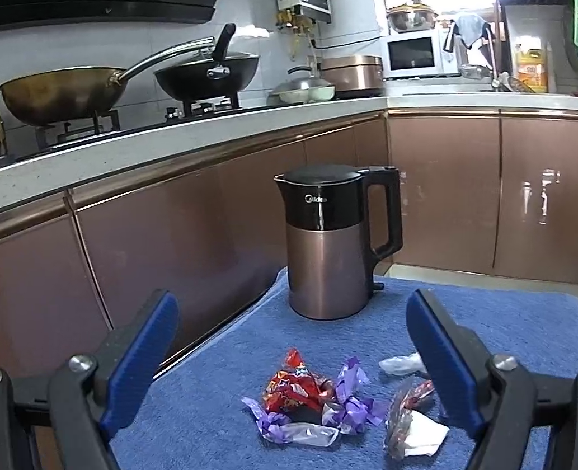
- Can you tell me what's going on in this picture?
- A kettle and some crumpled wrappers sit on a fuzzy surface in a kitchen, with gripper fingers reaching in from the bottom and pans on the stove behind.
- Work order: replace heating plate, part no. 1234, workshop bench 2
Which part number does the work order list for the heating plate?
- Part no. 1234
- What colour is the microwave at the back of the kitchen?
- The microwave is white.
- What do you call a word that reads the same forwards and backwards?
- It is called a palindrome.
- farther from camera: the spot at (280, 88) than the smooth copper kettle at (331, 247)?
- Yes
